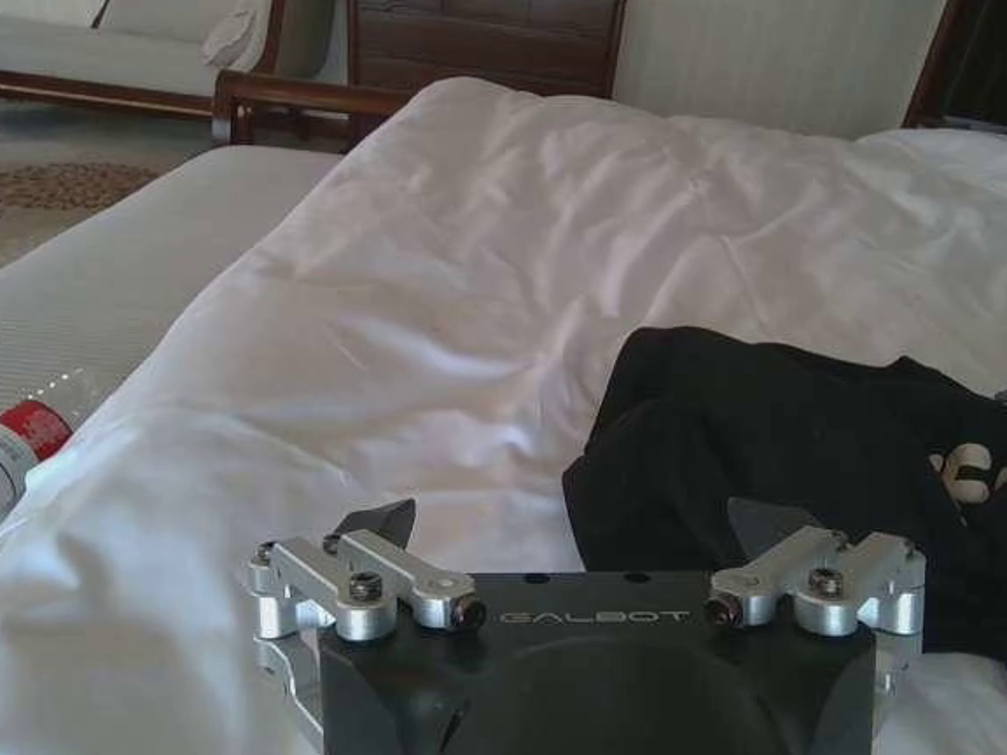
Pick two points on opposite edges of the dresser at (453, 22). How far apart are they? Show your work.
Real size ≈ 112.5 cm
Opposite edges: (347, 17), (621, 30)
Apparent size = sqrt((621 - 347)^2 + (30 - 17)^2) = 274 px
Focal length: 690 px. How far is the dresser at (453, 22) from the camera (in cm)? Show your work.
Distance = focal length * real size / apparent size = 690 * 112.5 / 274 = 283.3 cm
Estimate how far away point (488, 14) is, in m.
2.797
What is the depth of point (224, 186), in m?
1.282
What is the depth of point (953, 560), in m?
0.350
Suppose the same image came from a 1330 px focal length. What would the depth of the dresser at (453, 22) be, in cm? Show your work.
Distance = focal length * real size / apparent size = 1330 * 112.5 / 274 = 546.1 cm
